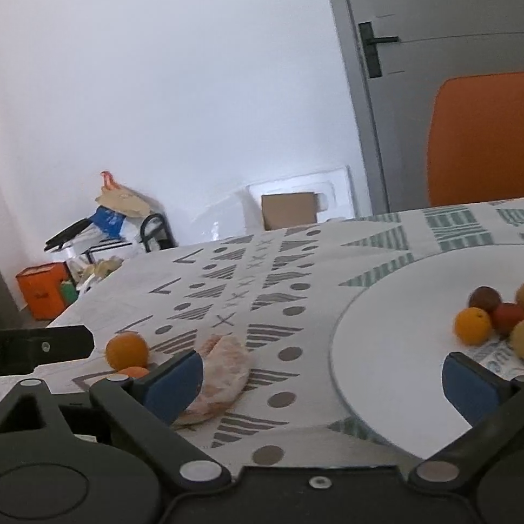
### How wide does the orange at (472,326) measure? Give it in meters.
0.025 m

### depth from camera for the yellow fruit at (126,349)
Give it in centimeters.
29.6 cm

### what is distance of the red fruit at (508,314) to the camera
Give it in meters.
0.240 m

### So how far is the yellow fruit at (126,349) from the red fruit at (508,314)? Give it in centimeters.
28.6 cm

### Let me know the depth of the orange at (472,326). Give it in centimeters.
24.2 cm

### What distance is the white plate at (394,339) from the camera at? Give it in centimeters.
25.6 cm

